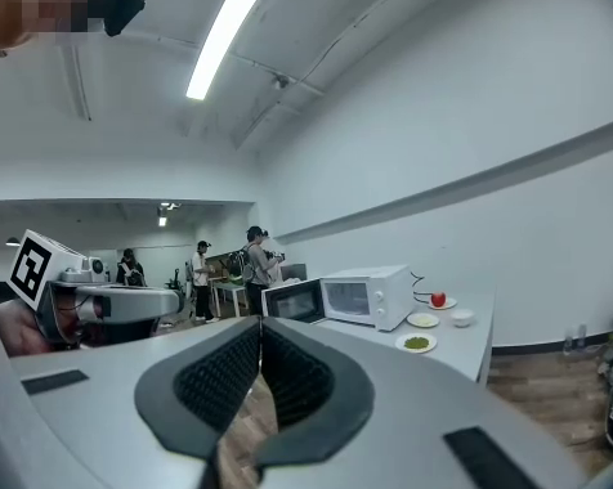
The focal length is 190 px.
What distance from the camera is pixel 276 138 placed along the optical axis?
2902mm

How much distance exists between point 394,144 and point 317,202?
1.156m

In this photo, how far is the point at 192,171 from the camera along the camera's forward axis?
8.229 ft

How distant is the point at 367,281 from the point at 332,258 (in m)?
1.654

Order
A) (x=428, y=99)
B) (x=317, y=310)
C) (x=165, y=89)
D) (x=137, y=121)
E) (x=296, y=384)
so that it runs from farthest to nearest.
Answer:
(x=137, y=121)
(x=165, y=89)
(x=428, y=99)
(x=317, y=310)
(x=296, y=384)

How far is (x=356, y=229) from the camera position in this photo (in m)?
2.278

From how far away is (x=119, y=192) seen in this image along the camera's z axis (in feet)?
5.780

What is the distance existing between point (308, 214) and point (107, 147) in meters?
3.037

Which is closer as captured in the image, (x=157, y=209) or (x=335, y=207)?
(x=335, y=207)

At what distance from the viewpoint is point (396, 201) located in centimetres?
178.6

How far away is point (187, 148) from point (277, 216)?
1.856 meters

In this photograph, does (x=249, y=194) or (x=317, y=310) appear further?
(x=249, y=194)

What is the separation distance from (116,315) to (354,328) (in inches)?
40.34

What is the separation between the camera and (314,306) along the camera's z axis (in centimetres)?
114.0

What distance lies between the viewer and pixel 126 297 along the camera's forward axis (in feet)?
0.412

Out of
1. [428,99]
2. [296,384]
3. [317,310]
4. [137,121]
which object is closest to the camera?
[296,384]

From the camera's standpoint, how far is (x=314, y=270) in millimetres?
2845

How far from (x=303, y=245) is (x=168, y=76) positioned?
2945 millimetres

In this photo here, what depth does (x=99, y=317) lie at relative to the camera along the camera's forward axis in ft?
0.351

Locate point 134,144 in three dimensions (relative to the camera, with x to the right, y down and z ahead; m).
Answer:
(-2.392, -1.403, 1.853)

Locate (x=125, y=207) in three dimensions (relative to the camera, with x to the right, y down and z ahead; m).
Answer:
(-5.016, -0.938, 3.918)

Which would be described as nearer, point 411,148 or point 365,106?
point 411,148

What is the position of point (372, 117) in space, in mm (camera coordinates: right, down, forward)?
(728, -1260, 1752)
